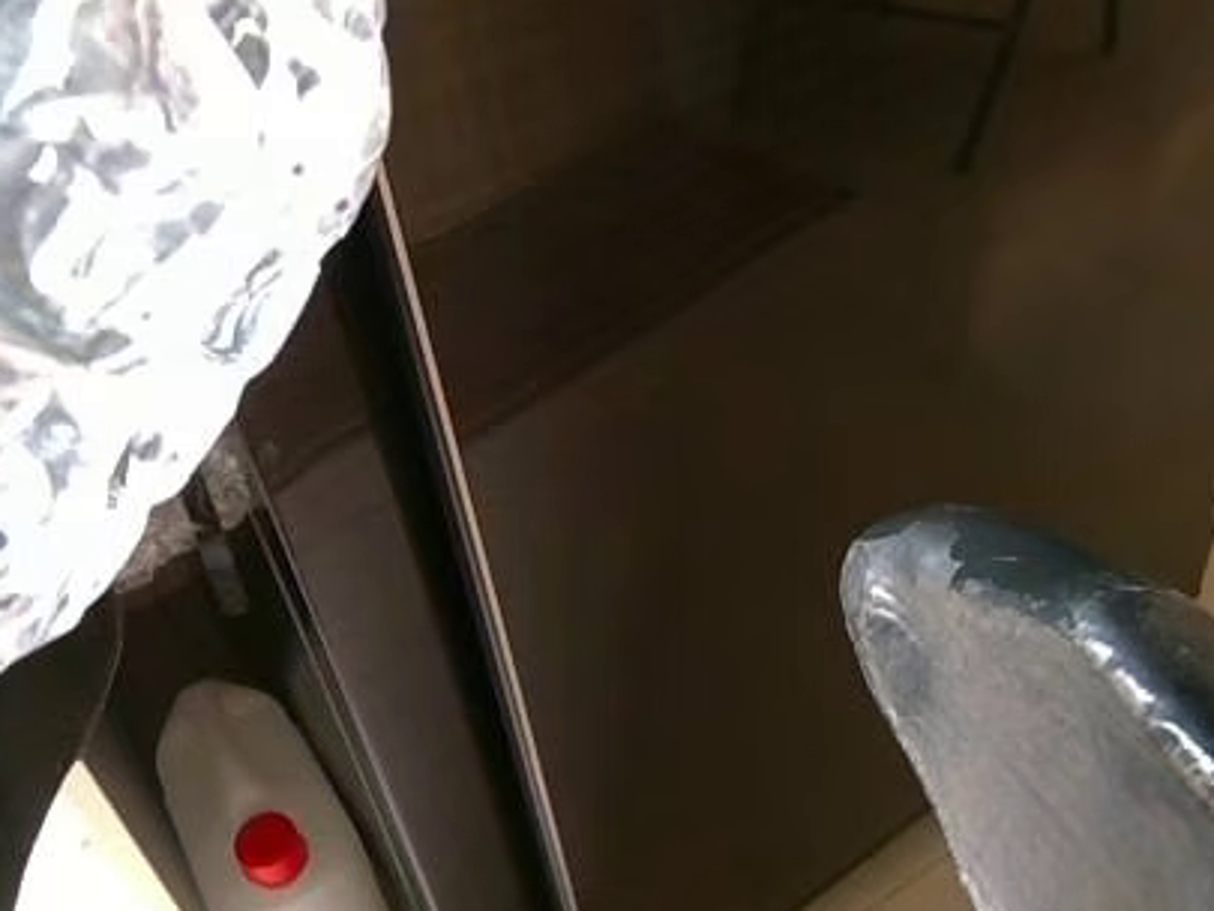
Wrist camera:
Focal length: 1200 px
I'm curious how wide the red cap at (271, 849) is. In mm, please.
I'd put it at 41 mm.

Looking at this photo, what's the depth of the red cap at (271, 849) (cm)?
Somewhere near 68.0 cm.

